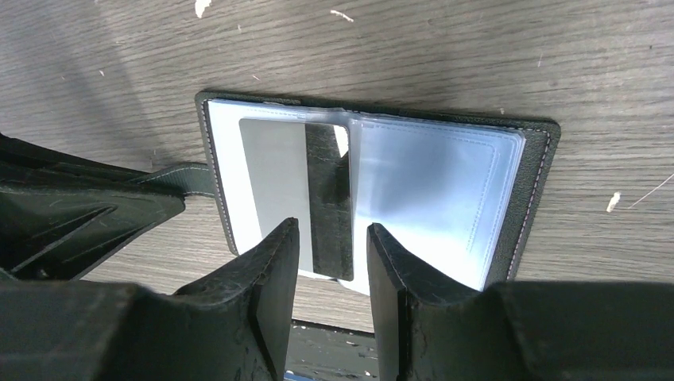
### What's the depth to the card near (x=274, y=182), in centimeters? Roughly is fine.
Estimated at 17 centimeters.

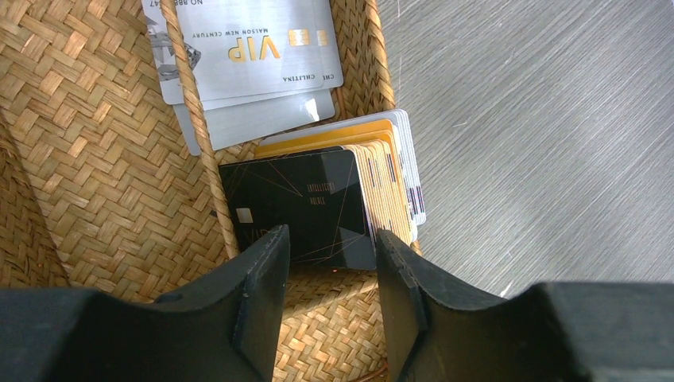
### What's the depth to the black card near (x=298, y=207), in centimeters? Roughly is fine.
Estimated at 16 centimeters.

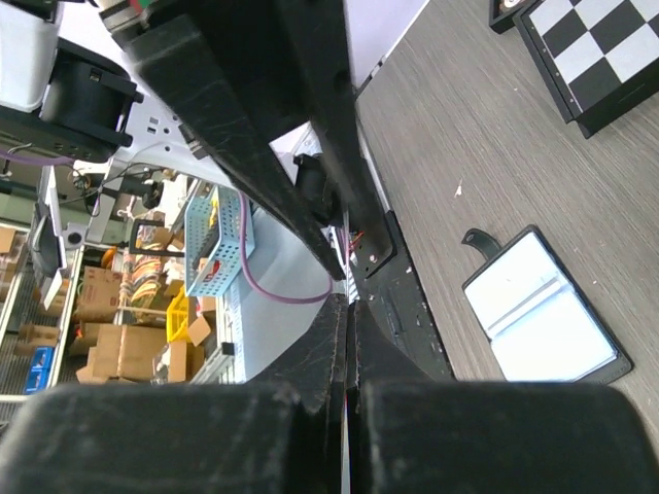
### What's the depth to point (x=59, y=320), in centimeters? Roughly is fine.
Estimated at 380 centimeters.

